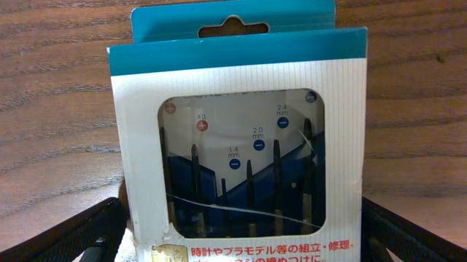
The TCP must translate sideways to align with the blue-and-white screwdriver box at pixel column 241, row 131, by 3 mm to the right.
